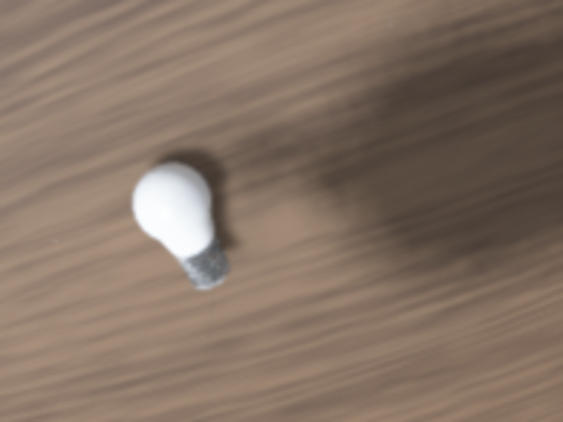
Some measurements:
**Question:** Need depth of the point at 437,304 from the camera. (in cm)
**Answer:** Around 21.8 centimetres.

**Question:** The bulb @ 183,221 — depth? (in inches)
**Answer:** Estimated at 6.9 inches.

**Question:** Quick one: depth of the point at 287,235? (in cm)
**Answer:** The camera is 20.1 centimetres from the point at 287,235.

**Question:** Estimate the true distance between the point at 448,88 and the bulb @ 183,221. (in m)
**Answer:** Around 0.077 metres, point to point.

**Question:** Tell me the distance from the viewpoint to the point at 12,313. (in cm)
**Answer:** Maybe 20.6 centimetres.

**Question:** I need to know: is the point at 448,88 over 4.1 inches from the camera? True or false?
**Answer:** true

